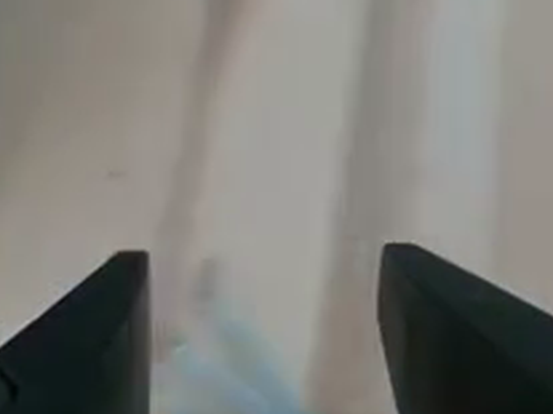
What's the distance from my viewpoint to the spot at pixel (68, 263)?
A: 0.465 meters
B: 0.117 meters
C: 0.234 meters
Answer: C
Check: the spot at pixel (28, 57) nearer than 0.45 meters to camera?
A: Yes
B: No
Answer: A
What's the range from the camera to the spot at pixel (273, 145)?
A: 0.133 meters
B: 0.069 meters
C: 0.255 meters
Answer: C
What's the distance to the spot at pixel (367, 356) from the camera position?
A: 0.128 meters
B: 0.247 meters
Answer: B
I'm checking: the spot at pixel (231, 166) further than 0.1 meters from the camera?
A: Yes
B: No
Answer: A
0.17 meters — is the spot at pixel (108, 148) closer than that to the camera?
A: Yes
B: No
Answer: B
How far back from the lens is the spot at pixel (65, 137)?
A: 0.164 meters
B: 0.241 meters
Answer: B
